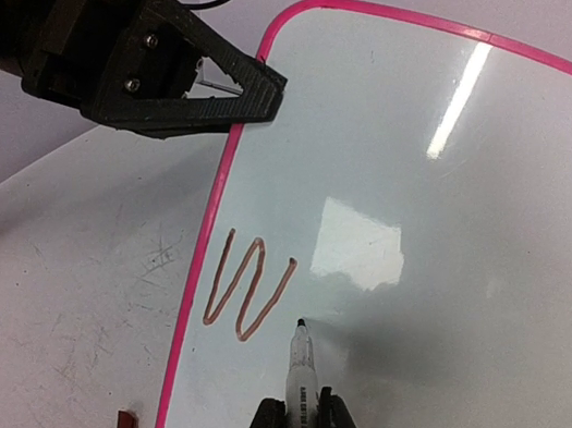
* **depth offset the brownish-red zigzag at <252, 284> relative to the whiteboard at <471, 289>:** 29 mm.
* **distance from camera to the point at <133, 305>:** 337 mm.
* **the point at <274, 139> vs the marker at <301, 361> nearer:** The marker at <301, 361>.
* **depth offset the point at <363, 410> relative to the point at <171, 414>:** -30 mm.
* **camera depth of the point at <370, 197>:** 142 mm.
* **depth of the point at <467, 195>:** 129 mm.
